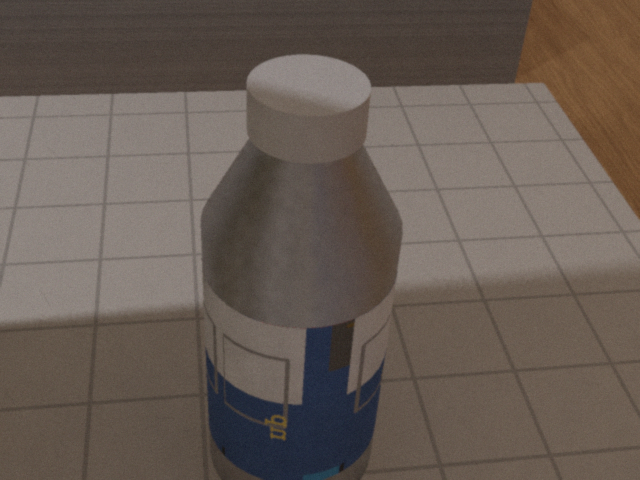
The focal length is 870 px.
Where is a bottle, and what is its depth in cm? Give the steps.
Position in the image: (298, 280)
Edges: (202, 267), (397, 267)
Size in the image = 397 - 202 = 195 px
Real size ≈ 5.2 cm
Distance = focal length · real size / size in the image = 870 · 5.2 / 195 = 23.2 cm
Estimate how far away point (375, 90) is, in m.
0.486
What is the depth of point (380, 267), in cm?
22.2
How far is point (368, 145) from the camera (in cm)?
44.2
